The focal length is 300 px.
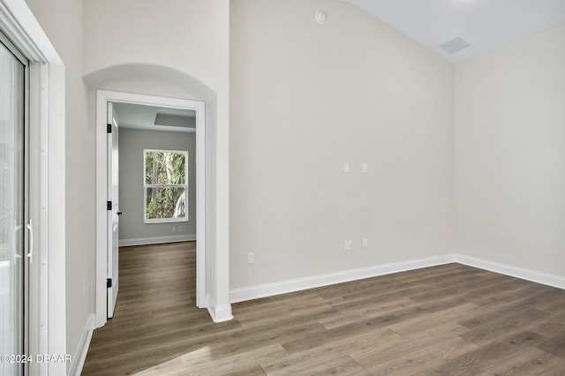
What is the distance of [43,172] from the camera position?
67.7 inches

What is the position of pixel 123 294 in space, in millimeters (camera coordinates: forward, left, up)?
(3502, 1859, -1241)

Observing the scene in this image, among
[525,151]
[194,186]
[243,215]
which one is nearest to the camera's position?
[243,215]

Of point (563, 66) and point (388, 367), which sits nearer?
point (388, 367)

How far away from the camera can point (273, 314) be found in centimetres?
294

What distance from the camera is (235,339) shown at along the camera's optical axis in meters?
2.49

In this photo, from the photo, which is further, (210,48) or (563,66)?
(563,66)

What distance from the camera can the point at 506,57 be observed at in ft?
13.7

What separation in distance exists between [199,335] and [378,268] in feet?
8.50

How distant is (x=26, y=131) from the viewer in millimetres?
1665

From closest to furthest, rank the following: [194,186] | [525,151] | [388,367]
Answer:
1. [388,367]
2. [525,151]
3. [194,186]

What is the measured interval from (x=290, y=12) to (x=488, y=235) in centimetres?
415

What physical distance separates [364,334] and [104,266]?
242 cm

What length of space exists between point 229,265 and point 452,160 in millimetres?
3894

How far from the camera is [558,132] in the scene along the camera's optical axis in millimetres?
3711

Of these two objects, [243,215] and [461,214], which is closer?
[243,215]

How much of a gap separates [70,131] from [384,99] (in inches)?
146

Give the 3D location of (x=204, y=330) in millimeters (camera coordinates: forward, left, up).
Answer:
(2650, 690, -1259)

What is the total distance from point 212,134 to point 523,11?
3.98m

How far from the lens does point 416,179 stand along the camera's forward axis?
450 cm

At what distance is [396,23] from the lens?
4172 millimetres

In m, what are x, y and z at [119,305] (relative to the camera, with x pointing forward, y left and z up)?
(3.16, 1.72, -1.24)

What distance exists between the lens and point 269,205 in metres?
3.46
